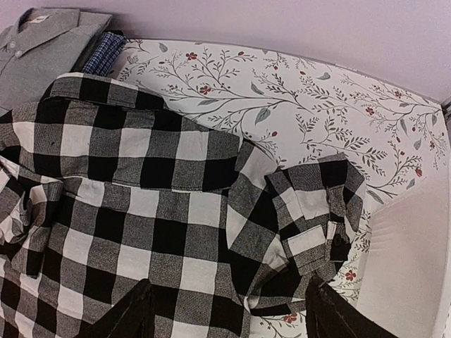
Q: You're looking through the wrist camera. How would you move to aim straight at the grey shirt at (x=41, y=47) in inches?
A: Left 10.8 in, then up 5.6 in
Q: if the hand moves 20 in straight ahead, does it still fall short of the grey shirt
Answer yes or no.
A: No
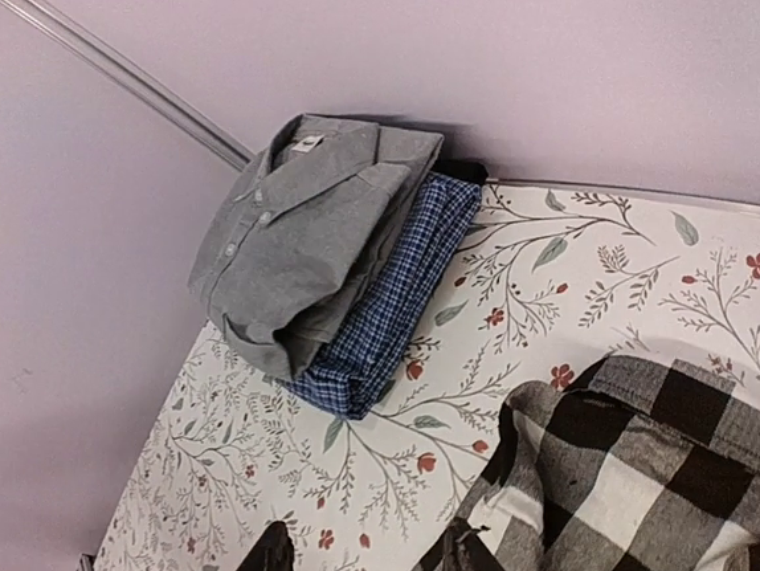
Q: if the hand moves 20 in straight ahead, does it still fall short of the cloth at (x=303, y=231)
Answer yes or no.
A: No
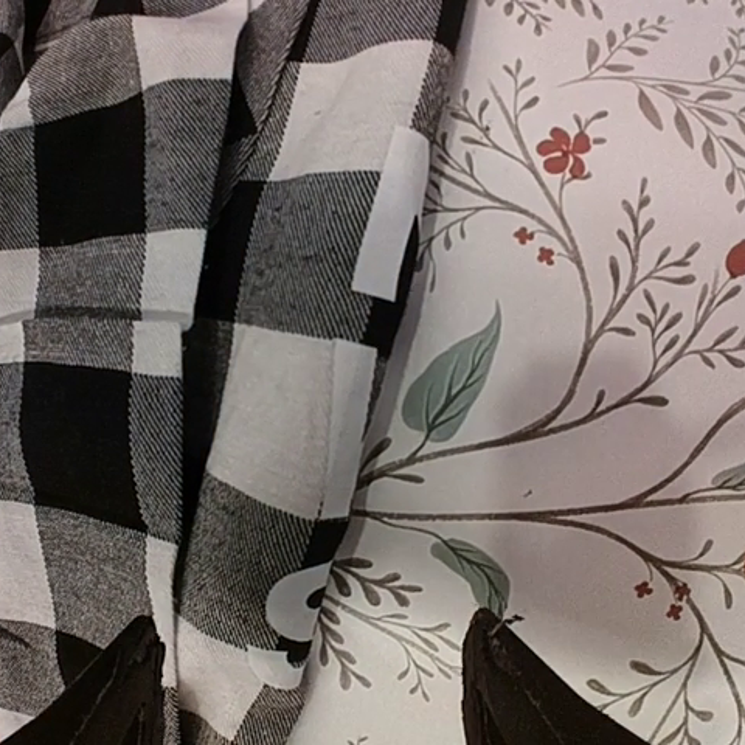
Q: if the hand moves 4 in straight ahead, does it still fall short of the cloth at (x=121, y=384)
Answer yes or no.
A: No
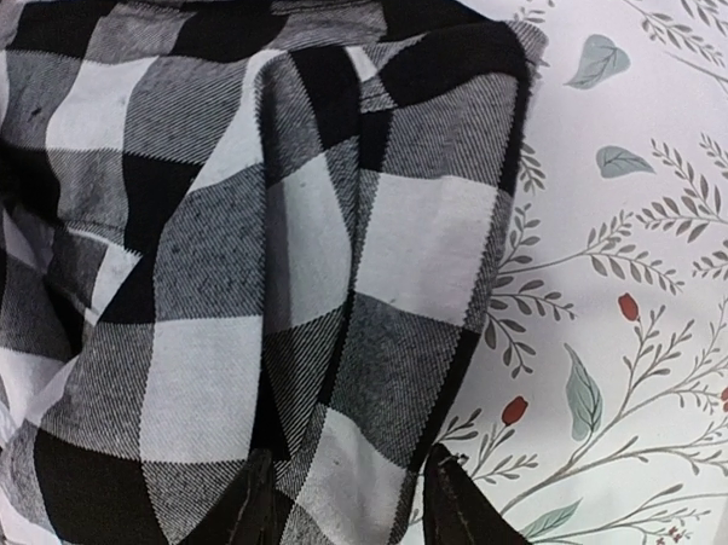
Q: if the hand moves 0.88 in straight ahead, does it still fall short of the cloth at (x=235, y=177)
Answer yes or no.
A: Yes
